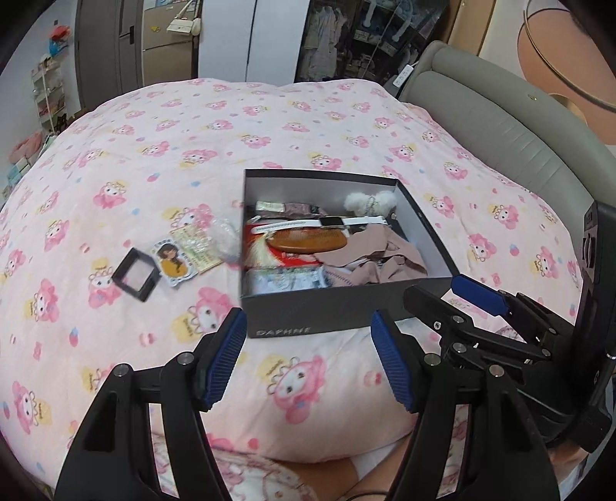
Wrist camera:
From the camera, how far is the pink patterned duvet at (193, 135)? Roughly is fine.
Roughly 57 cm from the viewpoint.
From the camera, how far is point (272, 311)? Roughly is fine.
Roughly 25 cm from the viewpoint.
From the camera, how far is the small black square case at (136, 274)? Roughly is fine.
Roughly 31 cm from the viewpoint.
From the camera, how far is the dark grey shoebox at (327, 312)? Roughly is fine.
Roughly 28 cm from the viewpoint.
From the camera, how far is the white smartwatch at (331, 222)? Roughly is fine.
Roughly 40 cm from the viewpoint.
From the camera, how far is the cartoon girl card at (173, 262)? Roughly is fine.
Roughly 33 cm from the viewpoint.
